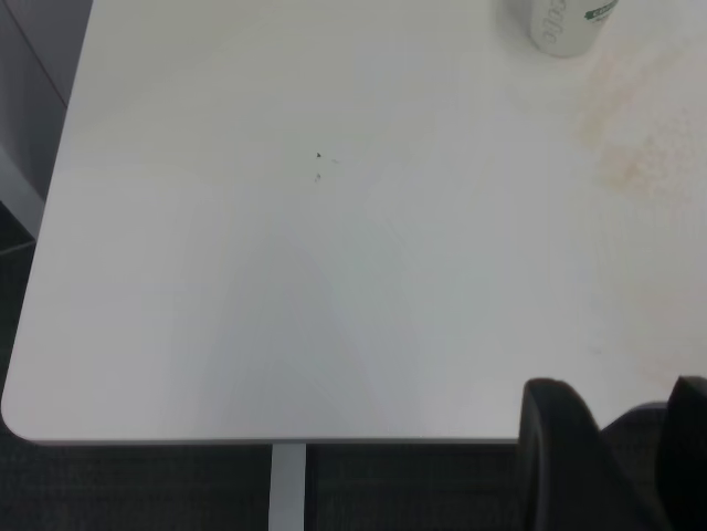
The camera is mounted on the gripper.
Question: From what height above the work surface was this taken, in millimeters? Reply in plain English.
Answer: The camera is at 468 mm.

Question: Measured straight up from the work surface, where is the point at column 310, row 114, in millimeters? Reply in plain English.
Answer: Its height is 0 mm.

